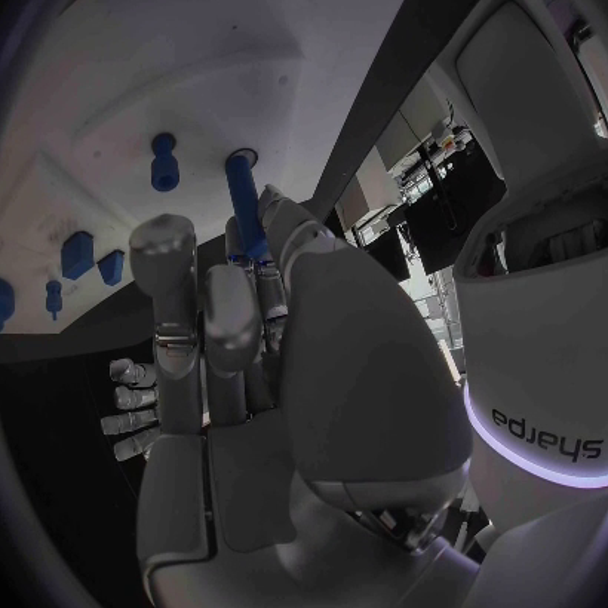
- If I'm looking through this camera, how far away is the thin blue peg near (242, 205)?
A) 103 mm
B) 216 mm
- A)
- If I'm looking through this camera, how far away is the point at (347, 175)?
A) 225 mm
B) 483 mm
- A)
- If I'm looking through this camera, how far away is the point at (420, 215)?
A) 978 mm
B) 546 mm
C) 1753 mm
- A)
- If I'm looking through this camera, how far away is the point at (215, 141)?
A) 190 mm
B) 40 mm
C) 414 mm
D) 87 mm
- D)
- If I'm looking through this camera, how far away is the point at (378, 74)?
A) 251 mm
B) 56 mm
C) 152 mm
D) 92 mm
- D)
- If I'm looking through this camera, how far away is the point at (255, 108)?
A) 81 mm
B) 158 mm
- A)
